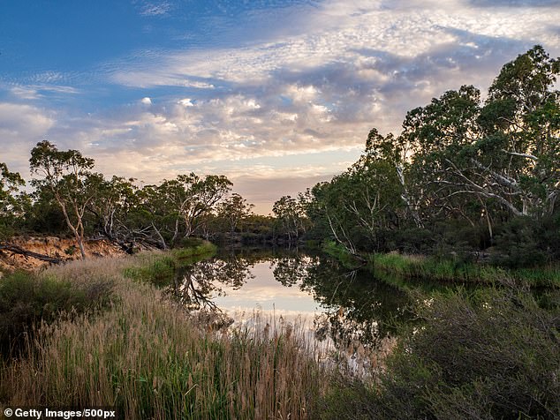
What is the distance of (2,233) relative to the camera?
27.2 m

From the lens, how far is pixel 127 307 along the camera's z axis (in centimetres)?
1062

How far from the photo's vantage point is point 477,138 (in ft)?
99.1

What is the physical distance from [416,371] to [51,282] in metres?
9.67

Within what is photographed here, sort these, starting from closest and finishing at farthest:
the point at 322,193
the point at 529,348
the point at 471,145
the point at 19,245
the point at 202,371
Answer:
the point at 529,348 < the point at 202,371 < the point at 471,145 < the point at 19,245 < the point at 322,193

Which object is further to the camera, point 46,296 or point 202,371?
point 46,296

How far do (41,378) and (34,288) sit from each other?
3542 millimetres

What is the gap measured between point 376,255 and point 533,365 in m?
39.3

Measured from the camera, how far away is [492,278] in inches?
168

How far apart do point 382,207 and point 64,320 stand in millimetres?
38758

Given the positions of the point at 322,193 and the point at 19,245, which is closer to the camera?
the point at 19,245

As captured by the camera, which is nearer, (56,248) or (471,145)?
(471,145)

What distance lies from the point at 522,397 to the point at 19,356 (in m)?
8.63

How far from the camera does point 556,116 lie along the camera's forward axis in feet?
66.1

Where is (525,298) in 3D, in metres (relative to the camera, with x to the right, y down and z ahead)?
(1.98, 0.72, 3.42)

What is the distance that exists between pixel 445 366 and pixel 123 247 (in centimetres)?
4241

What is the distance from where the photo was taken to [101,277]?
13172mm

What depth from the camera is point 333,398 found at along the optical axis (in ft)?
11.8

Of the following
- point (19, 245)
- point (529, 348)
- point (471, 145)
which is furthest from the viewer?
point (19, 245)

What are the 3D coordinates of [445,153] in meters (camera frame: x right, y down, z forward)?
(10.96, -3.77, 28.08)

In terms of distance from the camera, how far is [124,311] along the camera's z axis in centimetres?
977

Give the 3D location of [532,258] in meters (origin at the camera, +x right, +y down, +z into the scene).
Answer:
(13.96, 2.66, 23.48)

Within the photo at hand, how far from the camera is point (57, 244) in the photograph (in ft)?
121
